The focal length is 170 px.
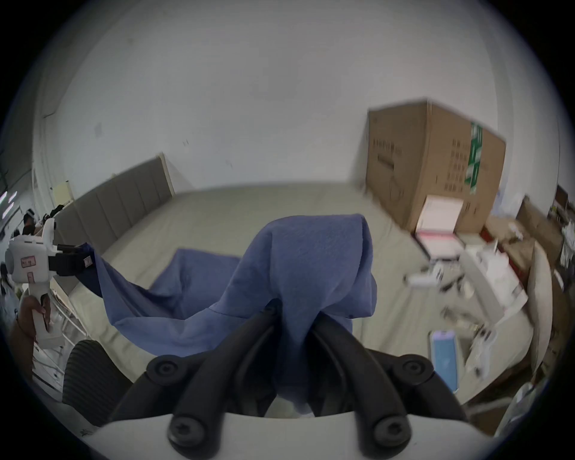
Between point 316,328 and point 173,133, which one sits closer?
point 316,328

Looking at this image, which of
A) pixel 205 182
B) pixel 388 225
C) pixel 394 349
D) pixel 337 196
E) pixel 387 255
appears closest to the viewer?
pixel 394 349

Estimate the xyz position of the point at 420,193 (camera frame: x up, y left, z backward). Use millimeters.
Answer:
(125, -455, -460)

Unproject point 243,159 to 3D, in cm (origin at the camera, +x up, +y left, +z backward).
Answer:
(47.9, 29.8, -106.3)

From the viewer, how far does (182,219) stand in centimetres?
77.3

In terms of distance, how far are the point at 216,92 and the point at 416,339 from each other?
57.66 inches

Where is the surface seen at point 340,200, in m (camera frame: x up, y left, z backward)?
(0.147, -0.262, -0.803)

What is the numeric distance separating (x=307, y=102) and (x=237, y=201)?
28.50 inches

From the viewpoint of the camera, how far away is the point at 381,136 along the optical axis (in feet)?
2.296

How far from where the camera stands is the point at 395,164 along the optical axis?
599 millimetres

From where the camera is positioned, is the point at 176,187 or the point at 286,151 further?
the point at 176,187

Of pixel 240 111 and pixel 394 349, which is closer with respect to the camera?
pixel 394 349

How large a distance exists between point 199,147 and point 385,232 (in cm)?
125.4

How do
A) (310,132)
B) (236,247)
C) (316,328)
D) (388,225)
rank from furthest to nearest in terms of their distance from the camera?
1. (310,132)
2. (388,225)
3. (236,247)
4. (316,328)

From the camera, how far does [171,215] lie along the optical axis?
0.837 meters

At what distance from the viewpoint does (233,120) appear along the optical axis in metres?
0.918

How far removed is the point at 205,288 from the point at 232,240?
8.72 inches

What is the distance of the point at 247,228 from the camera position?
2.099 ft

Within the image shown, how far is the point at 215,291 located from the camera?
1.243 feet

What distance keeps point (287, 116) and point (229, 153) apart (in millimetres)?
457

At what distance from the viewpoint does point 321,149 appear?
97.9cm

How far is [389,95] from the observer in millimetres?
705

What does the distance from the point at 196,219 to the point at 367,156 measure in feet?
3.515
